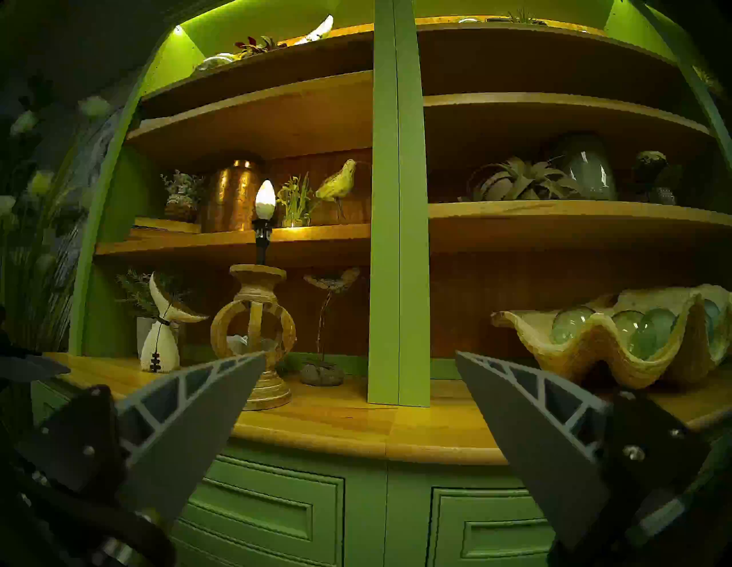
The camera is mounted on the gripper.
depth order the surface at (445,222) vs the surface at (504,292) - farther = surface at (504,292)
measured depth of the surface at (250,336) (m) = 0.40
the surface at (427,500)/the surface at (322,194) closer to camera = surface at (427,500)
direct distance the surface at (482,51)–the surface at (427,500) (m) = 0.94
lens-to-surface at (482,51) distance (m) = 0.62
